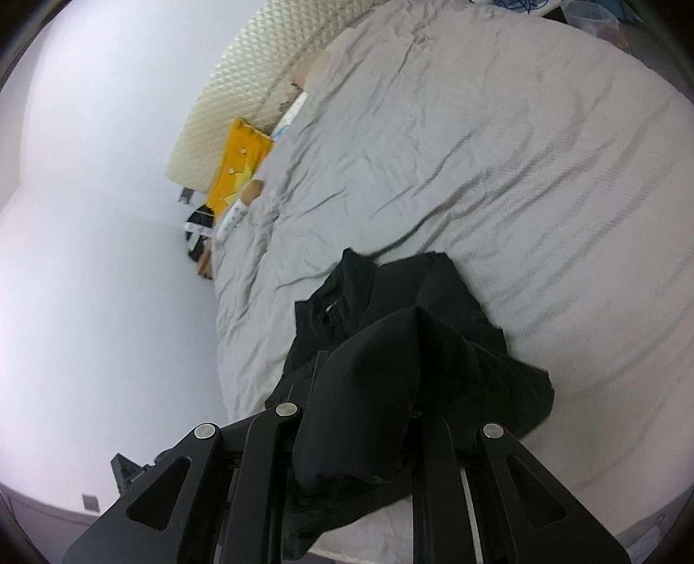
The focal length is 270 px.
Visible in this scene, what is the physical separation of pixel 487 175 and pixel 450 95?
0.25m

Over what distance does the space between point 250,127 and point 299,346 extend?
1292 mm

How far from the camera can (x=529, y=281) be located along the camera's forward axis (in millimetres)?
288

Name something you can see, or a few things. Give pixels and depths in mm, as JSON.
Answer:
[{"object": "sheet", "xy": [521, 151], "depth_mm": 308}]

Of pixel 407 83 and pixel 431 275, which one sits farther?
pixel 407 83

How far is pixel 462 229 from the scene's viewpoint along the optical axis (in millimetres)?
376

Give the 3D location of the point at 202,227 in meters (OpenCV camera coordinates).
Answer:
(-0.911, -0.403, 1.520)

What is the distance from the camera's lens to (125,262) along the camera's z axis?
1.35 meters

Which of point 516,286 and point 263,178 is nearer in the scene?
point 516,286

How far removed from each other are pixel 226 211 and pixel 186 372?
95.2 centimetres

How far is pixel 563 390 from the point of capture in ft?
0.74

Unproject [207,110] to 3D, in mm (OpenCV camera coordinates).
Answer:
(-768, -1010, 1111)

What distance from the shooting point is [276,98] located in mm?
1167

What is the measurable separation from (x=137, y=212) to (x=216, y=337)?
1.18 m

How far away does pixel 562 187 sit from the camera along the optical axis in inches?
10.14

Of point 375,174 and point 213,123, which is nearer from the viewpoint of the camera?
point 375,174

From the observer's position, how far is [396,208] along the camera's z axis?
498 mm

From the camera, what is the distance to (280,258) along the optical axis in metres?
0.81
